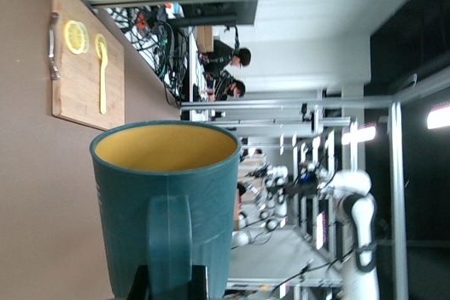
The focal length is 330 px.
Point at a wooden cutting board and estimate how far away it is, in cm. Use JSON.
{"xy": [76, 89], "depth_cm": 62.6}
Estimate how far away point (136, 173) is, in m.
0.142
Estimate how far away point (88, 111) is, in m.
0.674
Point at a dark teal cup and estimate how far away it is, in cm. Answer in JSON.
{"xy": [166, 174], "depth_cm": 14.0}
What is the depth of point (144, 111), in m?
1.132
